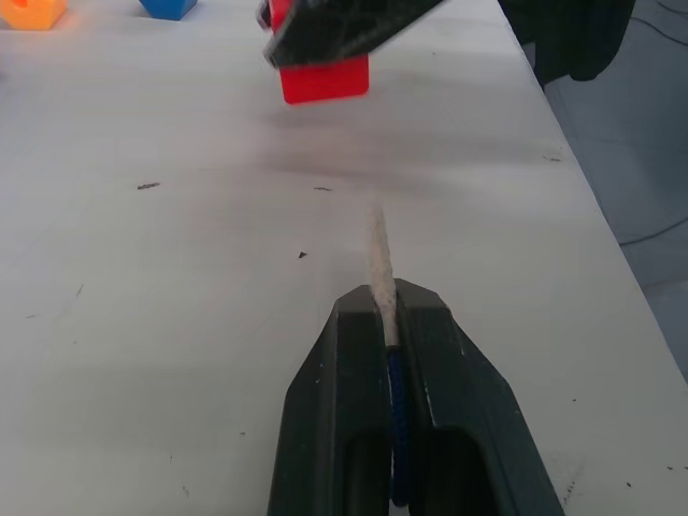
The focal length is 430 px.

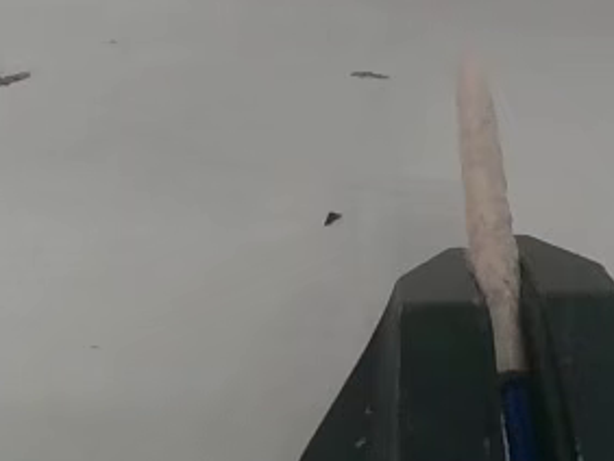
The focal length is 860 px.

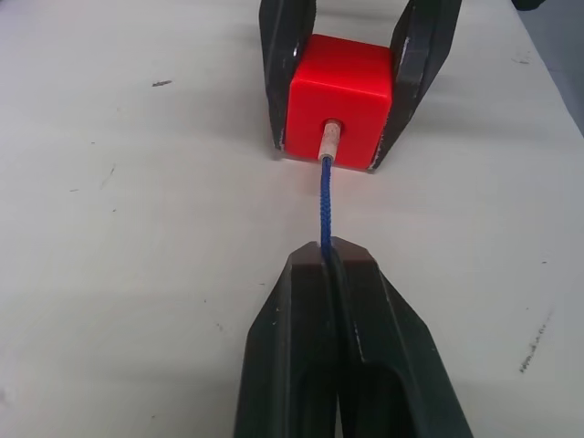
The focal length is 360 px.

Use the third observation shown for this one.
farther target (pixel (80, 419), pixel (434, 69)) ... pixel (434, 69)
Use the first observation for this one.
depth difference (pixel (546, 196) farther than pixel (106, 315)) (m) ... 0.043
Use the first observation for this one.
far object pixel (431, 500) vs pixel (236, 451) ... pixel (236, 451)
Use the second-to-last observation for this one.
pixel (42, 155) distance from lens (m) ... 0.140
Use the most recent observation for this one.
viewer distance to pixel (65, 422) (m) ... 0.080
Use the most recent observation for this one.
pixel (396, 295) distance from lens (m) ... 0.071
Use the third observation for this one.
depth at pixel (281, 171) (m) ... 0.121
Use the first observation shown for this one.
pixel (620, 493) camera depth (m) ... 0.094
